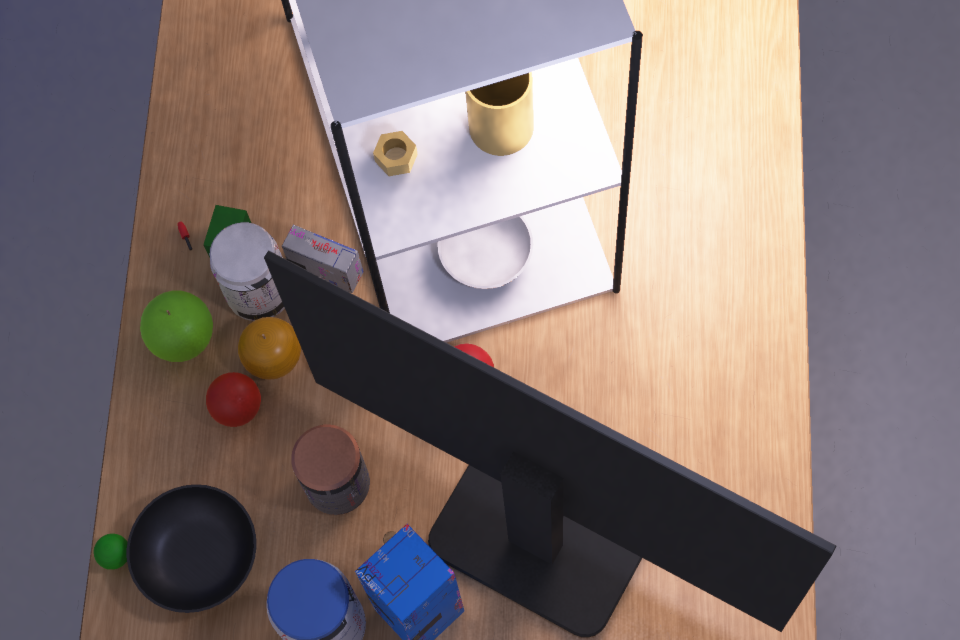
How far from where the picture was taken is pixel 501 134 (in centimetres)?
166.3

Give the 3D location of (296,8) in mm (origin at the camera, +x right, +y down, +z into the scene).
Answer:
(-196, -332, 1781)

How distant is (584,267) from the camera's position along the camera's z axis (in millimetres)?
1965

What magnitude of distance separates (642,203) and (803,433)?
337mm

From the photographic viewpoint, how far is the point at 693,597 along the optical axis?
182.7cm

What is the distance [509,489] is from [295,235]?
1.534ft

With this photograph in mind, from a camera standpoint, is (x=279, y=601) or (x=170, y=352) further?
(x=170, y=352)

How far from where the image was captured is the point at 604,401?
191.3 centimetres

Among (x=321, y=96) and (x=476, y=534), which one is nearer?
(x=321, y=96)

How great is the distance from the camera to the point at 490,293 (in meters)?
1.958

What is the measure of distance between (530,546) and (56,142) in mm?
1536

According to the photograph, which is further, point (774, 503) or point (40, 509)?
point (40, 509)

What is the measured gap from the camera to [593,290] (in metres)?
1.954

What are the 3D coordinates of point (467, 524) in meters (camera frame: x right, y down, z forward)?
(-0.014, 0.227, 1.857)

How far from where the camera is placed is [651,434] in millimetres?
1896

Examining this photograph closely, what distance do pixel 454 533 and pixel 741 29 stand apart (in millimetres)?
731

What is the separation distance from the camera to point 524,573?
1835mm
